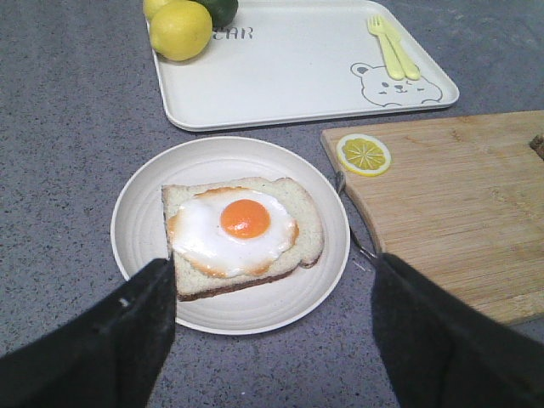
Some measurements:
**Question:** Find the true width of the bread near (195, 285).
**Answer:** around 0.13 m

